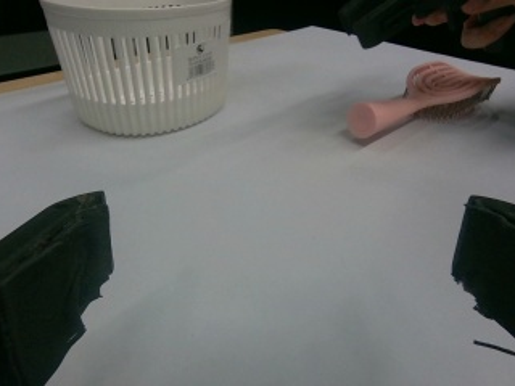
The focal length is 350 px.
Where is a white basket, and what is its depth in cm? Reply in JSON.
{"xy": [142, 49], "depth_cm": 25.6}
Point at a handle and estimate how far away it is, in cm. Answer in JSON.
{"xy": [374, 116], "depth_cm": 29.6}
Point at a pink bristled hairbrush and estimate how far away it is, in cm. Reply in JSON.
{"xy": [444, 92], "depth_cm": 35.4}
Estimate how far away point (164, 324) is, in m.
0.162
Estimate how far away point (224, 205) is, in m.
0.235
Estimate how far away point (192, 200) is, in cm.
23.7
